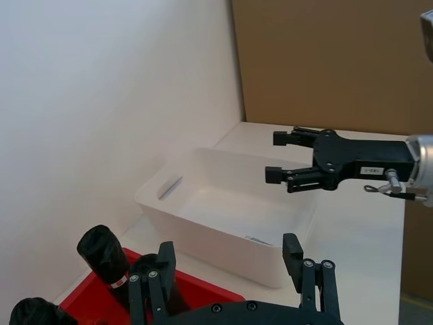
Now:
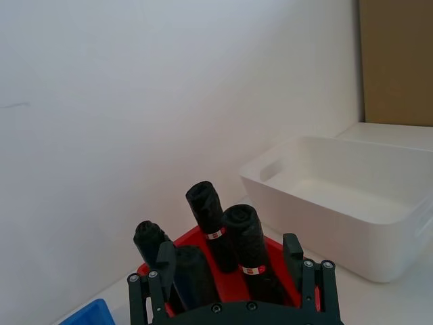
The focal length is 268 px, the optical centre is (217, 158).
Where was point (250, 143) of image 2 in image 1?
[143, 158]
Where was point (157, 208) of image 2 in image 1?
[37, 258]
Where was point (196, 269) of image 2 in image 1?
out of view
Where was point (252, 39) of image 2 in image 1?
[134, 46]
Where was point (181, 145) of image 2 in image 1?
[61, 176]
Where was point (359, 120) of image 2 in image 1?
[241, 120]
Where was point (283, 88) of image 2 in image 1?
[172, 96]
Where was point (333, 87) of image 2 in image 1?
[217, 91]
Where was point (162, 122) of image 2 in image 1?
[30, 153]
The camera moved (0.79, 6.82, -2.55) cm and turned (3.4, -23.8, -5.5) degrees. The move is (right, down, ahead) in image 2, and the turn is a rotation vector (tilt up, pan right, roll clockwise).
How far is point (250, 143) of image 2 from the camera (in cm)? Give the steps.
Same point in image 1: (143, 158)
Lens distortion: small
Corrected for the turn = (143, 158) rotated by (-3.4, 23.8, 5.5) degrees = (256, 172)
Disparity in y = 172 - 143 = 29 px
Pixels from centre = 172 - 158 = 14 px
Depth = (focal length × move down - pixels from centre × move ahead) / disparity = (268 × 6.82 - 14 × (-2.55)) / 29 = (1827.76 - (-35.7)) / 29 = 1863.46 / 29 = 64.3 cm
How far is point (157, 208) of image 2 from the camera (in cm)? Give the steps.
Same point in image 1: (37, 258)
Lens distortion: small
Corrected for the turn = (37, 258) rotated by (-3.4, 23.8, 5.5) degrees = (160, 248)
Disparity in y = 248 - 208 = 40 px
Pixels from centre = 248 - 158 = 90 px
Depth = (focal length × move down - pixels from centre × move ahead) / disparity = (268 × 6.82 - 90 × (-2.55)) / 40 = (1827.76 - (-229.5)) / 40 = 2057.26 / 40 = 51.4 cm
